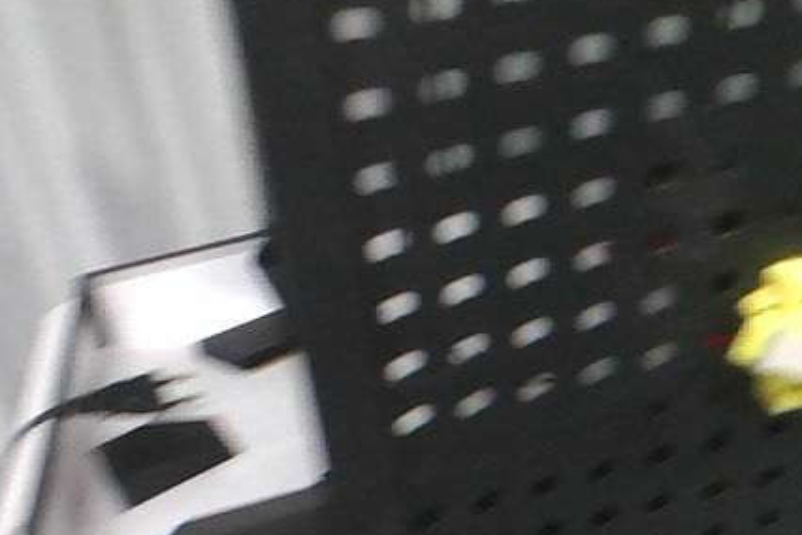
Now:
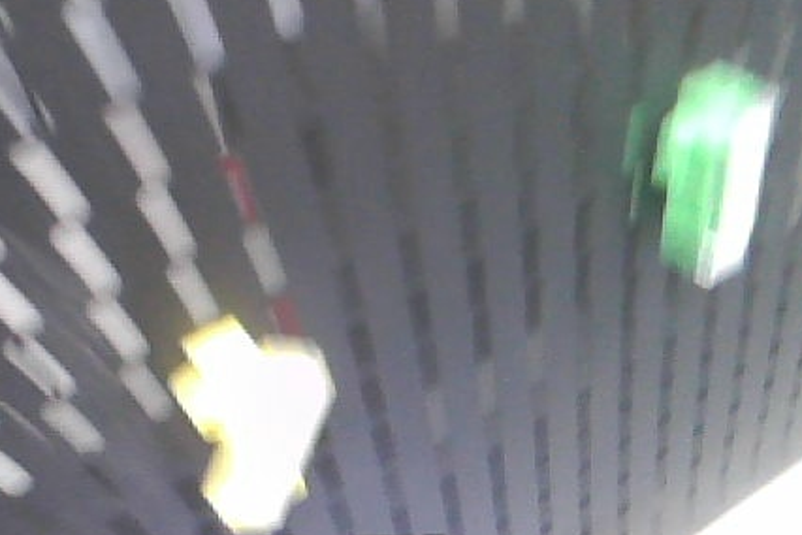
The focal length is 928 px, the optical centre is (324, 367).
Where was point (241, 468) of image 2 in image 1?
[783, 350]
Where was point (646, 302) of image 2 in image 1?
out of view
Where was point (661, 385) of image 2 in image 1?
out of view
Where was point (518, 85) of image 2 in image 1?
out of view
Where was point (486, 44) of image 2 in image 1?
out of view
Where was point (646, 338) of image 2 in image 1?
out of view
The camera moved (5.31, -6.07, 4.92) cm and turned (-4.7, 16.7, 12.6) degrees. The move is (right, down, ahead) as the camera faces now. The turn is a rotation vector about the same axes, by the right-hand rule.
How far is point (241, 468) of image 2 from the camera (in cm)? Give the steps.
Match in image 1: (783, 350)
Lens distortion: small
With the camera's turn undone = (783, 350) rotated by (4.7, -16.7, -12.6) degrees = (464, 215)
Shift in y = 215 − 468 = -253 px
Pixels from centre = 215 − 367 = -152 px
Depth = (focal length × move down − pixels from centre × move ahead) / shift = (928 × (-6.07) − (-152) × 4.92) / (-253) = (-5632.96 − (-747.84)) / (-253) = -4885.12 / (-253) = 19.3 cm
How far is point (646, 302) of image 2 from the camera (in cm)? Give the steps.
Match in image 1: out of view, so can't triangulate
Depth ≈ 26.0 cm
